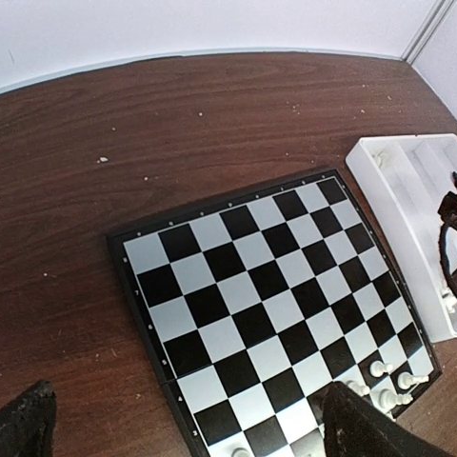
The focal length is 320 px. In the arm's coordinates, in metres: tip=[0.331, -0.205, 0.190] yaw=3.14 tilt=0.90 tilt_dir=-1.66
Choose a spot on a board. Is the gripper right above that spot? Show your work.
Board: at (267, 294)
Spot straight below the gripper: (168, 394)
Error right in the picture ≈ 0.087 m
Error up in the picture ≈ 0.087 m
Picture right, in the arm's axes = (cos(yaw), sin(yaw)) = (cos(3.14), sin(3.14)) = (-1.000, 0.002)
Picture up, in the arm's axes = (-sin(yaw), cos(yaw)) = (-0.002, -1.000)
Move = error right × picture right + error up × picture up = 0.087 × (-1.000, 0.002) + 0.087 × (-0.002, -1.000) = (-0.087, -0.087) m
Target = tip + move = (0.331, -0.205) + (-0.087, -0.087) = (0.244, -0.292) m
Length of the move = √((-0.087)² + (-0.087)²) = 0.123 m
Lined up (within 0.02 m)? 0.123 ≥ 0.02, so no
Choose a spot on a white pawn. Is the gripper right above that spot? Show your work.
White pawn: at (379, 368)
Spot straight below the gripper: (168, 394)
Error right in the picture ≈ 0.204 m
Error up in the picture ≈ 0.008 m
Picture right, in the arm's axes = (cos(yaw), sin(yaw)) = (cos(3.14), sin(3.14)) = (-1.000, 0.002)
Picture up, in the arm's axes = (-sin(yaw), cos(yaw)) = (-0.002, -1.000)
Move = error right × picture right + error up × picture up = 0.204 × (-1.000, 0.002) + 0.008 × (-0.002, -1.000) = (-0.204, -0.008) m
Target = tip + move = (0.331, -0.205) + (-0.204, -0.008) = (0.127, -0.213) m
Length of the move = √((-0.204)² + (-0.008)²) = 0.204 m
Lined up (within 0.02 m)? 0.204 ≥ 0.02, so no
